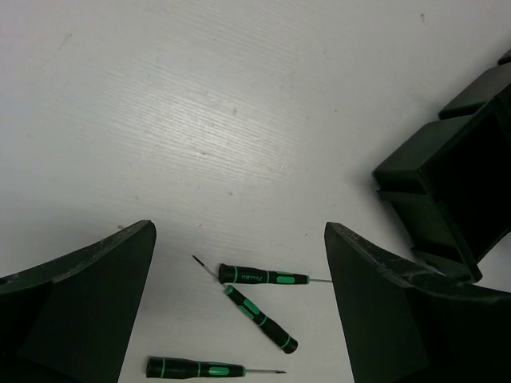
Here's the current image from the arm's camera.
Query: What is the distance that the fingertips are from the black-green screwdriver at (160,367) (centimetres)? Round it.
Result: 21 centimetres
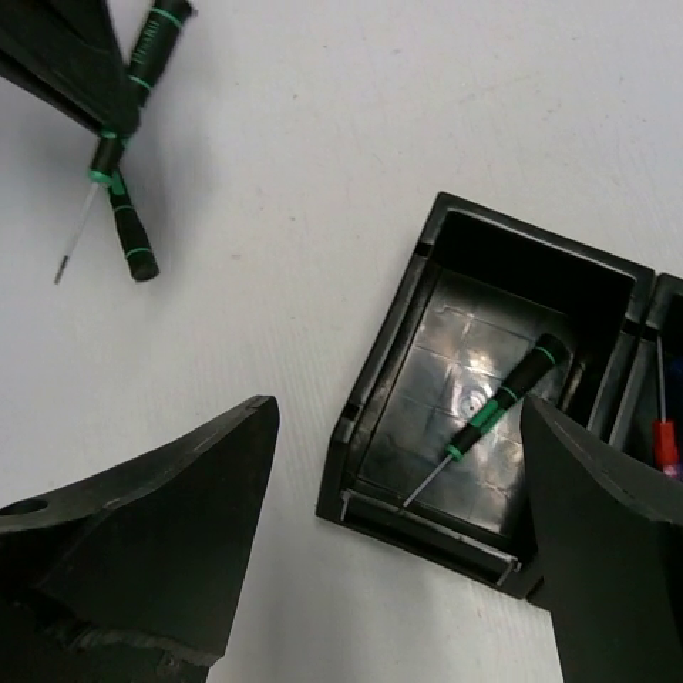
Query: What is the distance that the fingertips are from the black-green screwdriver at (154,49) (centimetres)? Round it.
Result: 22 centimetres
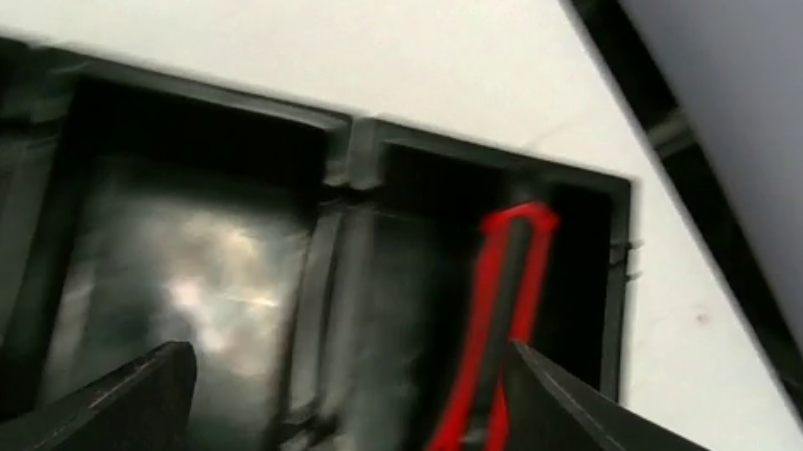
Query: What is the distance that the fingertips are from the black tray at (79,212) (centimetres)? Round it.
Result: 20 centimetres
